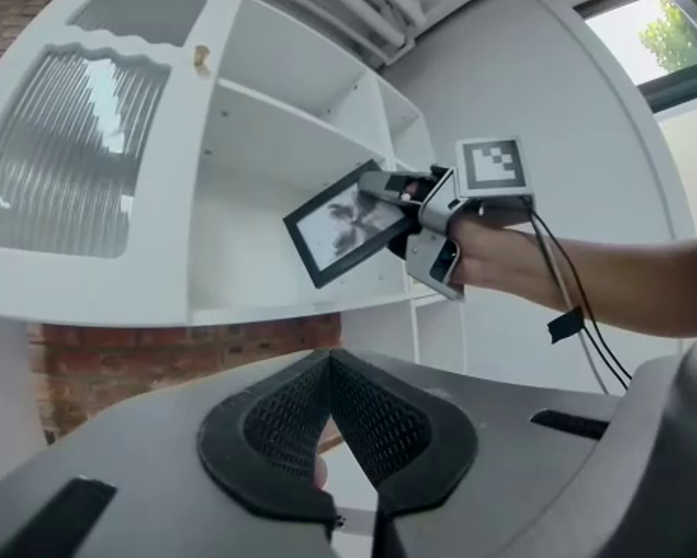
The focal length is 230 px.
Is the surface at x=384, y=421 less than 0.04 meters out from the lens? Write 1 for yes and 0 for no.
=> 0
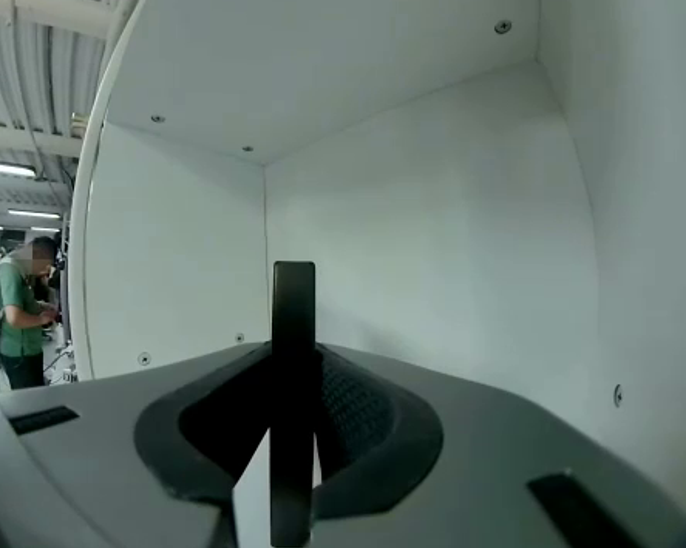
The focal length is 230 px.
Is the surface at x=383, y=88 less than 0.08 meters out from the lens? Write 1 for yes and 0 for no.
=> 0
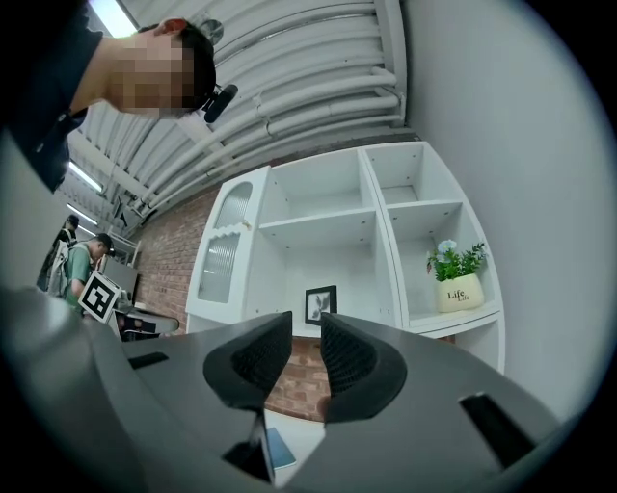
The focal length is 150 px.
Is the surface at x=362, y=325 less than 0.051 meters out from the lens? Write 1 for yes and 0 for no.
=> 0
